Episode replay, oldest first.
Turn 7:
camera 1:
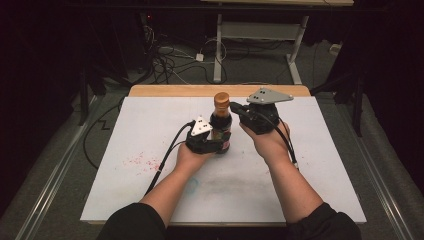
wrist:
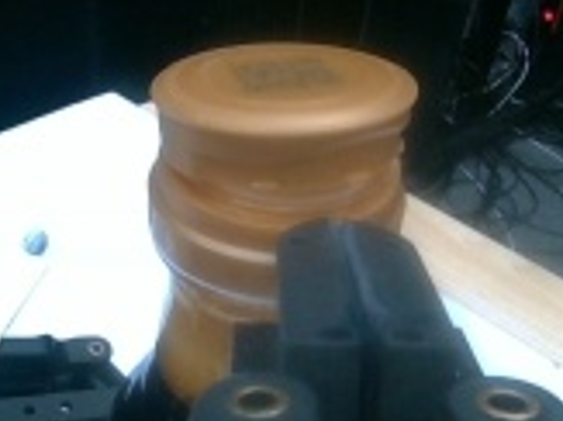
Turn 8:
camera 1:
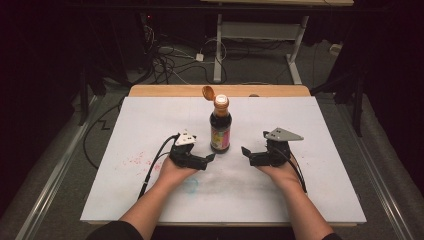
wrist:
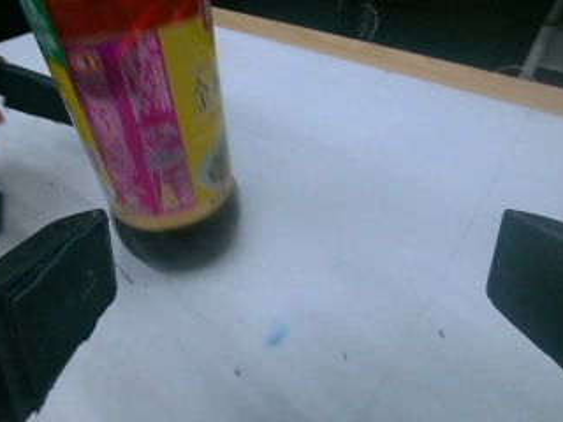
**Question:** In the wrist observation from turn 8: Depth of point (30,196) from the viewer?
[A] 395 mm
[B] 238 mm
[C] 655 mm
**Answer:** B

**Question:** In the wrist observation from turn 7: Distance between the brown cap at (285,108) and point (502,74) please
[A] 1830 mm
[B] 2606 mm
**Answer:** A

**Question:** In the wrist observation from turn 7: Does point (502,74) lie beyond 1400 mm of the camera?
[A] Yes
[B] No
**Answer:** A

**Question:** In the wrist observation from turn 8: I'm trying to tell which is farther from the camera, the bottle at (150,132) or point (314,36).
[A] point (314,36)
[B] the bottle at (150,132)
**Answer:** A

